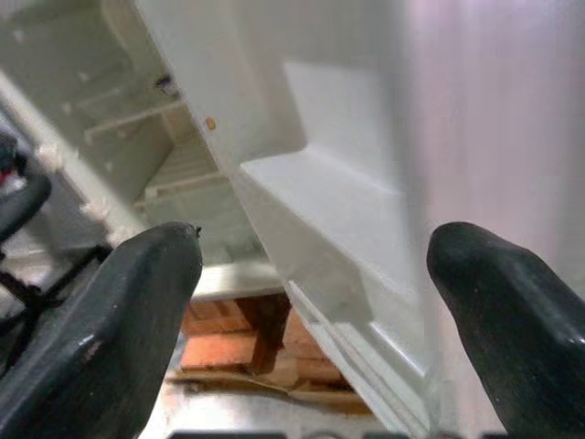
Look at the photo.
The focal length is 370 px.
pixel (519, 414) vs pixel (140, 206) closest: pixel (519, 414)
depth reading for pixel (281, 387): 854 millimeters
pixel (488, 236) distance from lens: 84 millimeters
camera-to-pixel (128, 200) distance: 805 millimeters
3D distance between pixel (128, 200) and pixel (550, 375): 852 millimeters
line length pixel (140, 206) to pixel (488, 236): 829 millimeters
